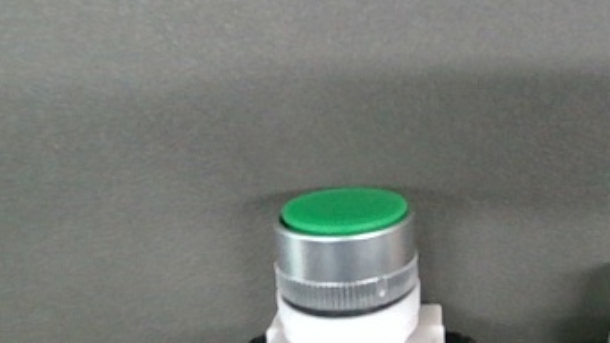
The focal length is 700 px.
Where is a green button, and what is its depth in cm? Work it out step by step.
Location: (337, 209)
Endpoints: (281, 211), (406, 211)
Apparent span = 406 - 281 = 125 px
Real span ≈ 2.4 cm
Depth = focal length × real span / apparent span = 700 × 2.4 / 125 = 13.4 cm
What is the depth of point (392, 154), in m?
0.148
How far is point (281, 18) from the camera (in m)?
0.141
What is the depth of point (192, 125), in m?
0.145
